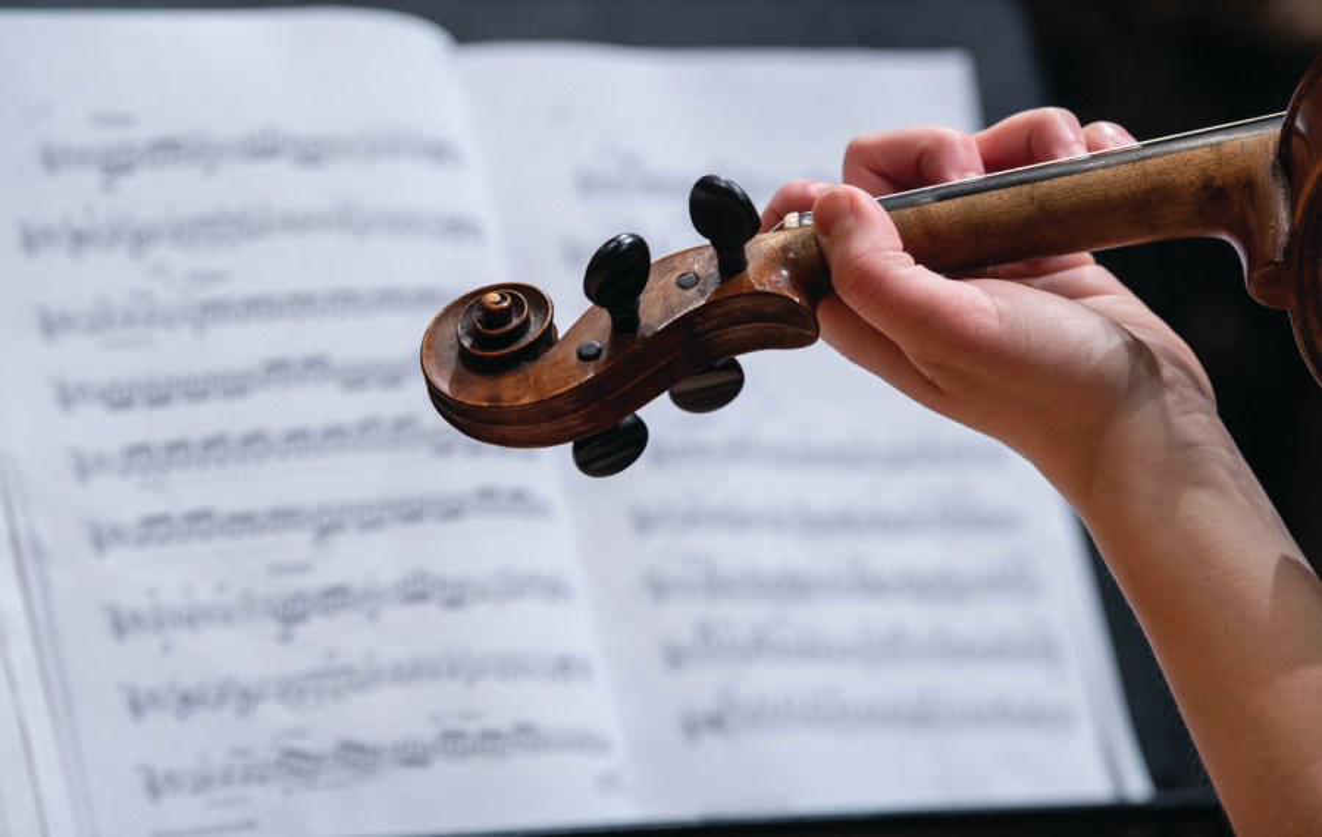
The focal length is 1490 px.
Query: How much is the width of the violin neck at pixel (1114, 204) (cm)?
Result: 2.4 centimeters
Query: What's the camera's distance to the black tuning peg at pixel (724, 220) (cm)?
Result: 37.2 centimeters
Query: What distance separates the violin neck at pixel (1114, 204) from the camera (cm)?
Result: 38.4 centimeters
